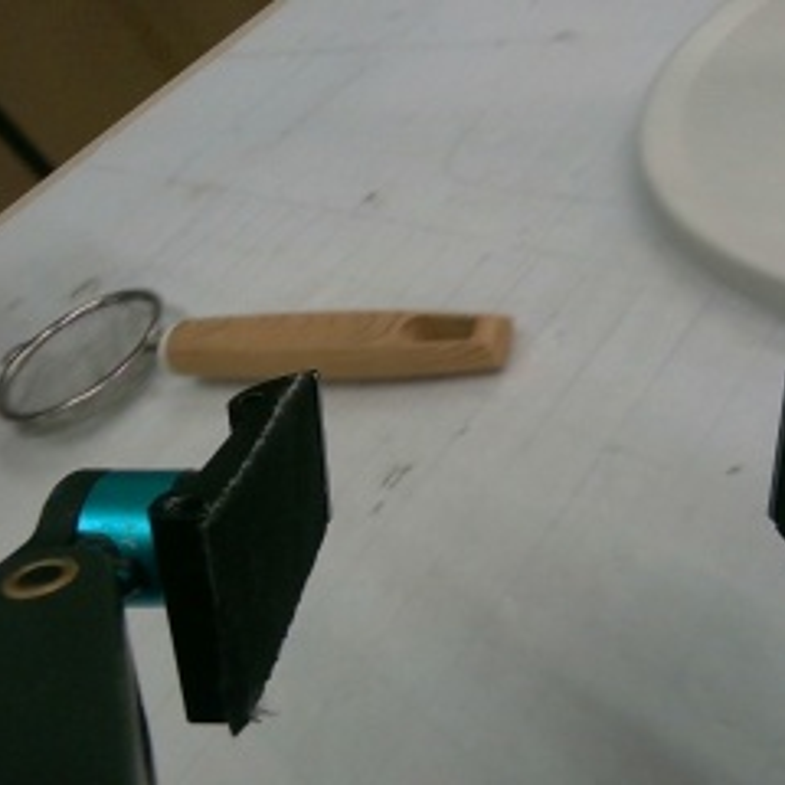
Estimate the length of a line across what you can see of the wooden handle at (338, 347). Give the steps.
Actual size ≈ 2.0 cm
Edges: (338, 312), (338, 377)
Size in pixels = 377 − 312 = 65 px
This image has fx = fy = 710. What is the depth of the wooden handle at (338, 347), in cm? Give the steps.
Distance = focal length × actual size ÷ size in pixels = 710 × 2.0 ÷ 65 = 21.8 cm
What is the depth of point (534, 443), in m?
0.174
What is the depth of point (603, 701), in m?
0.129
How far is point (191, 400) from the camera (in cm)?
24.4
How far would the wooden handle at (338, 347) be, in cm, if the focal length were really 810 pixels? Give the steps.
Distance = focal length × actual size ÷ size in pixels = 810 × 2.0 ÷ 65 = 24.9 cm
